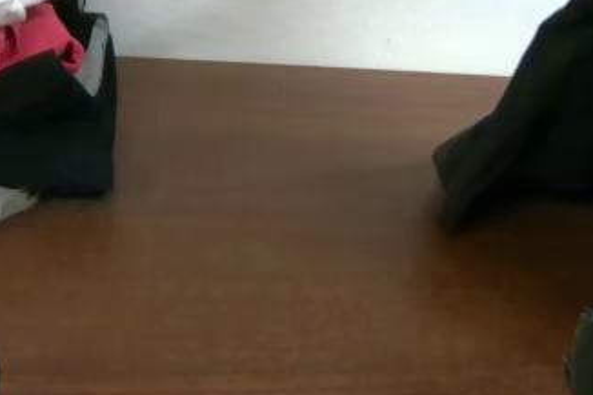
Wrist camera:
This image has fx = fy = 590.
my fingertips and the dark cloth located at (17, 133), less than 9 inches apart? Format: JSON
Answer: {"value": false}
